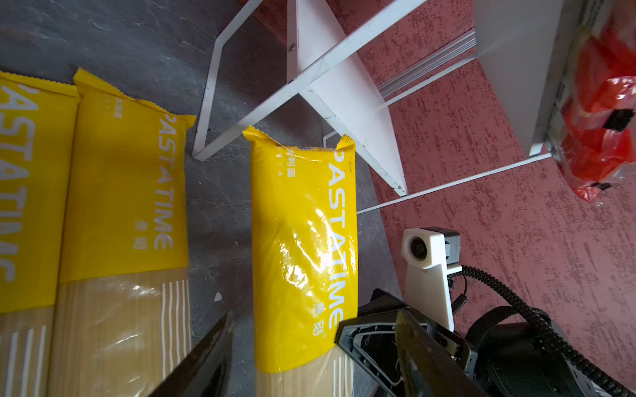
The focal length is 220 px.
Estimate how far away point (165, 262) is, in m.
0.187
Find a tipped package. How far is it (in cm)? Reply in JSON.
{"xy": [303, 240], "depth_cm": 15.4}
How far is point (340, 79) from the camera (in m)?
0.255
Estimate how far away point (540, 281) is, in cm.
56.8
